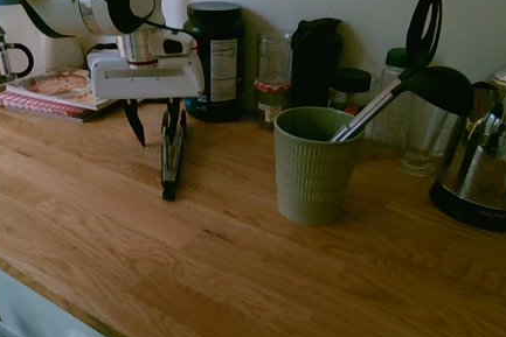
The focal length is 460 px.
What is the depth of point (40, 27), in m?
0.680
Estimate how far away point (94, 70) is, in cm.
79.8
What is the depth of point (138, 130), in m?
0.857
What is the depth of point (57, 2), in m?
0.644
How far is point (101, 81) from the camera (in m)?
0.807
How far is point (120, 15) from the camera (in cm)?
63.5
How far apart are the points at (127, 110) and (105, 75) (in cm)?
7.3
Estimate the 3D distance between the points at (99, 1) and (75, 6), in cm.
4.1
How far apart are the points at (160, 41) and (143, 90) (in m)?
0.100
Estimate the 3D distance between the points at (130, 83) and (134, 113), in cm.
6.0
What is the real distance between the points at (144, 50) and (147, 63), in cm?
2.8
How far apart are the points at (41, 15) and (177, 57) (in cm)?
21.5
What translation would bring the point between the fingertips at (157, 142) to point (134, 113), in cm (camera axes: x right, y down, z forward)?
-3.6, -4.9, -3.9
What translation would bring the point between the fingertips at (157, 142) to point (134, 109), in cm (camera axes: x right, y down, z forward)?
-3.5, -5.7, -4.4
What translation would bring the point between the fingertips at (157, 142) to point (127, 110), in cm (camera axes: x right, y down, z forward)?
-4.8, -5.5, -4.2
